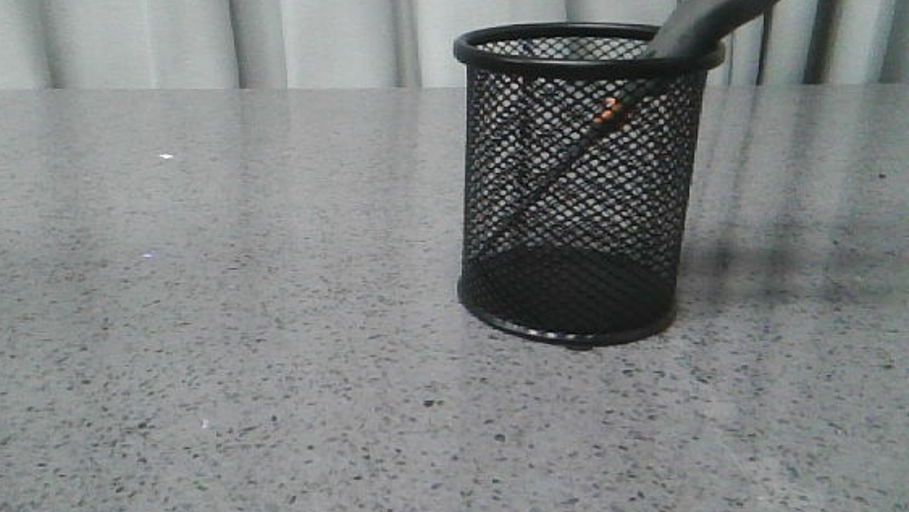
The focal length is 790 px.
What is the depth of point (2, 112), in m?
0.678
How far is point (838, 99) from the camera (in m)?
0.683
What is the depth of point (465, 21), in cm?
65.3
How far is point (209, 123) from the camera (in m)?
0.681
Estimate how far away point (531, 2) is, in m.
0.638
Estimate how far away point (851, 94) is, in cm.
67.6
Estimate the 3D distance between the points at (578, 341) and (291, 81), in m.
0.477
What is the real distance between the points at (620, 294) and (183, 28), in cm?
50.5
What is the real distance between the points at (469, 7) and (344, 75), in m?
0.116
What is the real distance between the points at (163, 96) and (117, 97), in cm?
6.3
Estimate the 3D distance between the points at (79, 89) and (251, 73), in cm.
15.4
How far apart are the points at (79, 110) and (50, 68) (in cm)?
4.3
